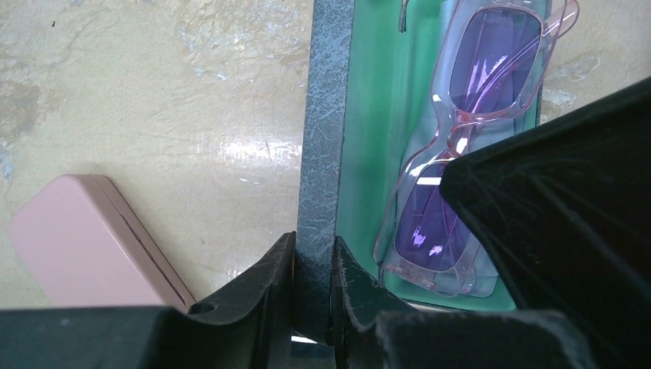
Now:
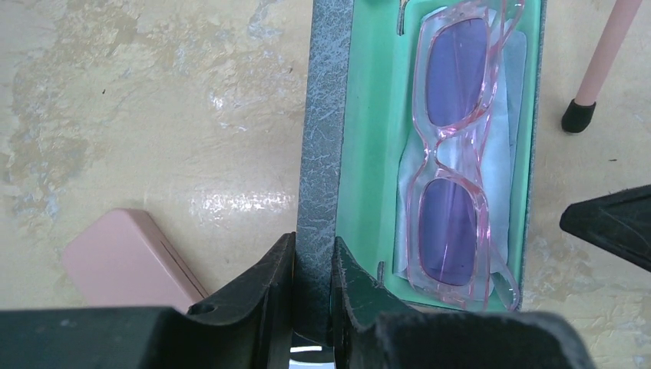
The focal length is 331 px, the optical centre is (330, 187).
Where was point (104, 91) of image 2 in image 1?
[53, 24]
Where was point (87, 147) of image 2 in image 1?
[39, 95]
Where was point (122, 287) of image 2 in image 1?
[75, 268]
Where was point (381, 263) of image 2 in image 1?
hidden
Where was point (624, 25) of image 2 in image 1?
out of view
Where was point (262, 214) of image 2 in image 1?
[244, 187]
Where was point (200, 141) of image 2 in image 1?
[170, 92]
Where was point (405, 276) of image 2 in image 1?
hidden
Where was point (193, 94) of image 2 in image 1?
[161, 29]
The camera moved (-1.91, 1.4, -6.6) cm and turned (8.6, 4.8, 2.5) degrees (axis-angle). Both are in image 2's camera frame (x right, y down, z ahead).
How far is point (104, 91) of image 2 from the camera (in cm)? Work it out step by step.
In image 1: (53, 24)
Lens distortion: small
Without the rotation = (53, 24) rotated by (-8.6, -4.8, -2.5) degrees = (15, 85)
Parallax in x = 15 - 104 = -89 px
Pixels from centre = 15 - 330 = -315 px
Depth = (focal length · move right - pixels from centre · move ahead) / parallax = (331 · (-1.91) - (-315) · (-6.6)) / (-89) = (-632.21 - 2079) / (-89) = -2711.21 / (-89) = 30.5 cm
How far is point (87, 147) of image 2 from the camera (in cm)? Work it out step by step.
In image 1: (39, 95)
Lens distortion: small
Without the rotation = (39, 95) rotated by (-8.6, -4.8, -2.5) degrees = (-8, 155)
Parallax in x = -8 - 87 = -95 px
Pixels from centre = -8 - 330 = -338 px
Depth = (focal length · move right - pixels from centre · move ahead) / parallax = (331 · (-1.91) - (-338) · (-6.6)) / (-95) = (-632.21 - 2230.8) / (-95) = -2863.01 / (-95) = 30.1 cm
